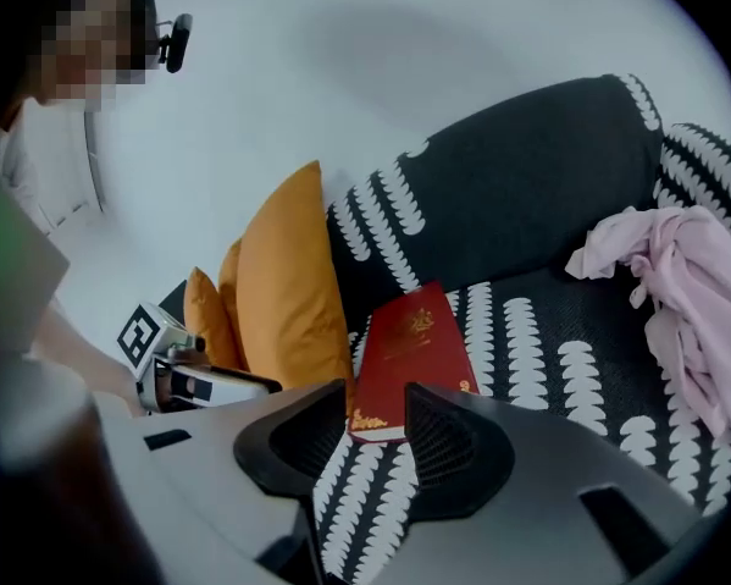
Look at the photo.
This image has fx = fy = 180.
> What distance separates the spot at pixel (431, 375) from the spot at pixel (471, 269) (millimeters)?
approx. 220 millimeters
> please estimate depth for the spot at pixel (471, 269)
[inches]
approx. 12.6 inches
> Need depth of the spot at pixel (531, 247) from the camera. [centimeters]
approx. 24.9 centimeters
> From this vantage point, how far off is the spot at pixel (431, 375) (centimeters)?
approx. 21.5 centimeters
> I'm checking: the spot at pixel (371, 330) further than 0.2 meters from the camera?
yes
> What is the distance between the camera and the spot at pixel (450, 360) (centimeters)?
approx. 21.5 centimeters
